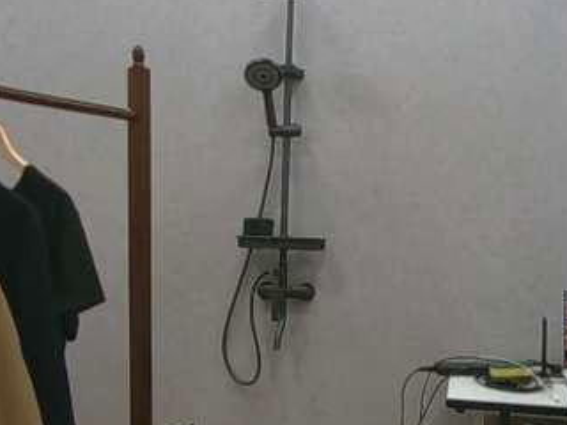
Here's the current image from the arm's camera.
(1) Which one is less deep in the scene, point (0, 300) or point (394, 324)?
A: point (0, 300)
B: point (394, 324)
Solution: A: point (0, 300)
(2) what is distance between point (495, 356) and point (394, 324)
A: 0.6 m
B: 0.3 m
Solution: B: 0.3 m
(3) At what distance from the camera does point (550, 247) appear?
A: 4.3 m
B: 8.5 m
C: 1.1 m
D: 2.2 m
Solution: D: 2.2 m
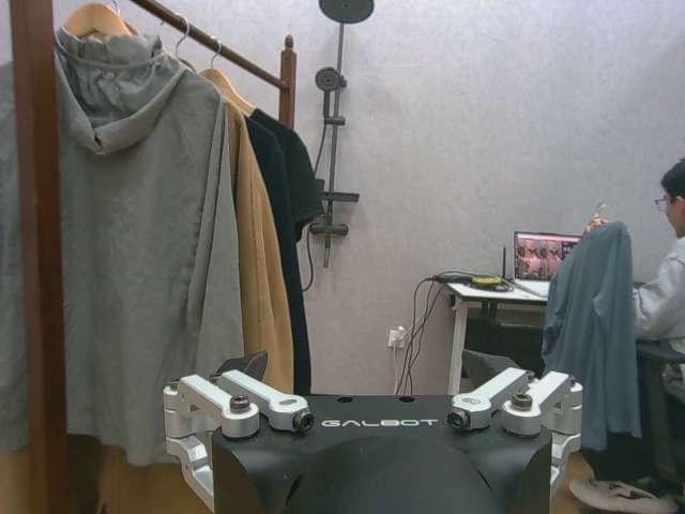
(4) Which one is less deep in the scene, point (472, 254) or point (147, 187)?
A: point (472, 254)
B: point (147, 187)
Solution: B: point (147, 187)
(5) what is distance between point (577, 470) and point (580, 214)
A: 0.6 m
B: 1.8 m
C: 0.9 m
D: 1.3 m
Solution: D: 1.3 m
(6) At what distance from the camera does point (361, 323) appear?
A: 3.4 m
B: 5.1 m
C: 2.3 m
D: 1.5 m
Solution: C: 2.3 m
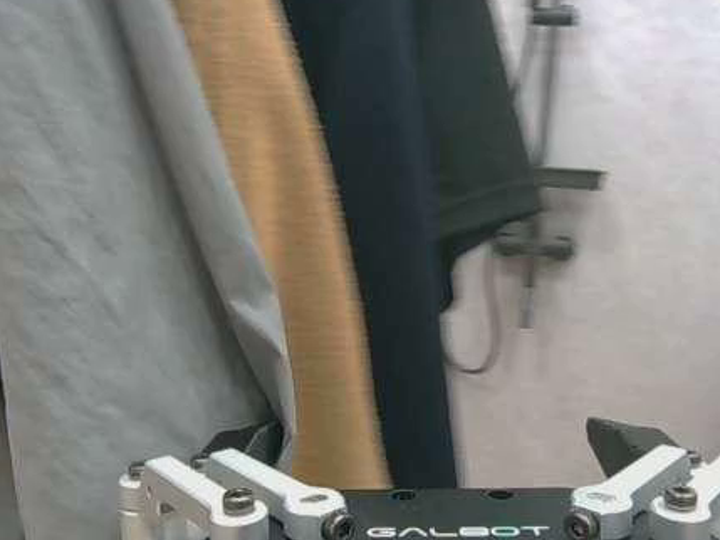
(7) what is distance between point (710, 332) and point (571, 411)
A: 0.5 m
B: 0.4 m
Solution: B: 0.4 m
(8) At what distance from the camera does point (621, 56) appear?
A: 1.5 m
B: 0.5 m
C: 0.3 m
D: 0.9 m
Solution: A: 1.5 m
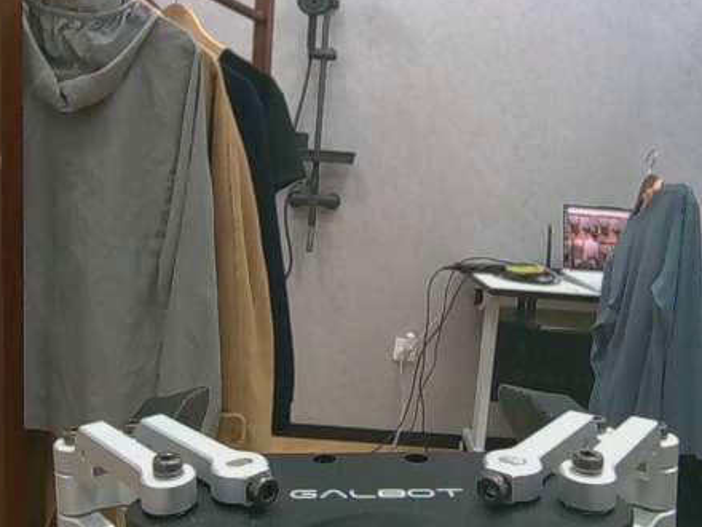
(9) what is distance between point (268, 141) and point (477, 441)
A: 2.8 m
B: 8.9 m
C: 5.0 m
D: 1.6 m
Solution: D: 1.6 m
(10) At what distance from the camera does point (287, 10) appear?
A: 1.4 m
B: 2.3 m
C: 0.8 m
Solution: B: 2.3 m
